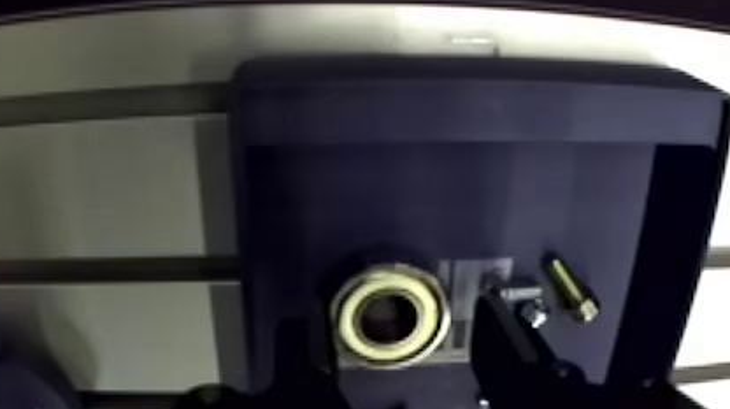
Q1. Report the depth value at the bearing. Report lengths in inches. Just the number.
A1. 7.3

